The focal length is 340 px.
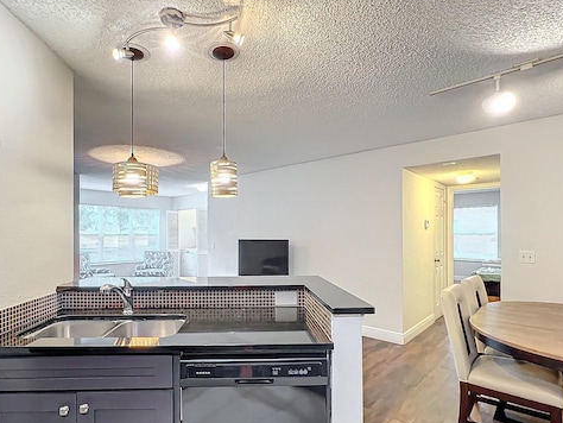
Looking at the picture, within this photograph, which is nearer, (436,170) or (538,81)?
(538,81)

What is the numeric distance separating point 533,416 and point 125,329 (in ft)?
9.52

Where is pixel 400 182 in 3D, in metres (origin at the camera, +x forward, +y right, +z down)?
(4.29, 1.43, -0.33)

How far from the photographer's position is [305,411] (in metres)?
1.40

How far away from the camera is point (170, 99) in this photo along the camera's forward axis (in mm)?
2766

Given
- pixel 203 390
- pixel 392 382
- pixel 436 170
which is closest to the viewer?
pixel 203 390

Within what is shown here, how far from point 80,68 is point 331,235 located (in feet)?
12.0

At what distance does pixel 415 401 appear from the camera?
9.01 feet

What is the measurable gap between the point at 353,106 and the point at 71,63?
214cm

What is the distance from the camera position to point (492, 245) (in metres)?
7.94

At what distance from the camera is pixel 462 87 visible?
270 cm

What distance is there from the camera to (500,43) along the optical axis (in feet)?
6.91

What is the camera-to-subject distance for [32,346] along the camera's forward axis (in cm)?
131

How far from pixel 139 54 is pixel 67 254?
1.33 m

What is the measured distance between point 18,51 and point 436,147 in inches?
153

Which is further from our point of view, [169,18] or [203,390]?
[169,18]

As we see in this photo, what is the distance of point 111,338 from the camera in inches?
60.6

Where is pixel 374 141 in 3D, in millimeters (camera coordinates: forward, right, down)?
(4204, 1085, -805)

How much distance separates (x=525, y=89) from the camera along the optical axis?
281 cm

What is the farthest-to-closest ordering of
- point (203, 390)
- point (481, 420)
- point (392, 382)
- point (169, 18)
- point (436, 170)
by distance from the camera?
point (436, 170) > point (392, 382) > point (481, 420) > point (169, 18) > point (203, 390)

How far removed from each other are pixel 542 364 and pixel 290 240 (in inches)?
153

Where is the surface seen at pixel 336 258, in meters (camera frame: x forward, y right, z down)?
(4.87, 0.77, 0.69)

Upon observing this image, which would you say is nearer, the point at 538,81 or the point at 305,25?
the point at 305,25
